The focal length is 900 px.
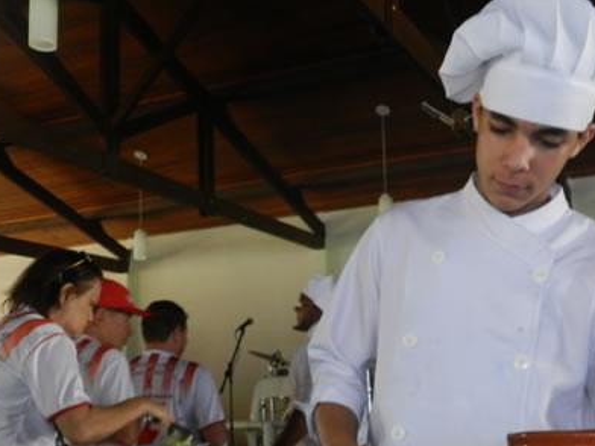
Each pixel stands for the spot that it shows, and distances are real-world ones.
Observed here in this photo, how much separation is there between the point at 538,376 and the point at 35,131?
228 inches

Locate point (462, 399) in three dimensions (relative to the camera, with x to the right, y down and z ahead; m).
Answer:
(0.24, 0.26, 1.31)

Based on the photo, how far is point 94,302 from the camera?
3.28m

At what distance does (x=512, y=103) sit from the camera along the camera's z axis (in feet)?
4.25

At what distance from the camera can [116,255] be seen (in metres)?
11.0

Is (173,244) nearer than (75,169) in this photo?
No

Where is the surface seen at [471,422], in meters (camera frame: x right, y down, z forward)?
(0.25, 0.29, 1.29)

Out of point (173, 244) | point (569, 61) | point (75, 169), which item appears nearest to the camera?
point (569, 61)

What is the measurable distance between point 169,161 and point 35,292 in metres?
5.97

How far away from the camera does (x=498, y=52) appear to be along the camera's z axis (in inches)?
52.2

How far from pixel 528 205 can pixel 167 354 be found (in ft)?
12.5

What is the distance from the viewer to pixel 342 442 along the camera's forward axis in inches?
48.8

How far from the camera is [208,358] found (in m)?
10.5

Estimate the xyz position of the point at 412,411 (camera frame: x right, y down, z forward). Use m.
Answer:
(0.17, 0.28, 1.32)

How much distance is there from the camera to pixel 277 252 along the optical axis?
10220 millimetres

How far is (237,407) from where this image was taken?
10068 millimetres

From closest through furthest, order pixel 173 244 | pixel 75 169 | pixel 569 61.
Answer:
1. pixel 569 61
2. pixel 75 169
3. pixel 173 244

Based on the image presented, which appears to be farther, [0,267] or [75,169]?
[0,267]

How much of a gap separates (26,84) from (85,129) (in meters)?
0.61

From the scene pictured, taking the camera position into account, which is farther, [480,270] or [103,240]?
[103,240]

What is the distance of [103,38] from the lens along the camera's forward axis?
6667 millimetres

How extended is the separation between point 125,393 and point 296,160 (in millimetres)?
5133

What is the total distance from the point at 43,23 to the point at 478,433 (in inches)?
140
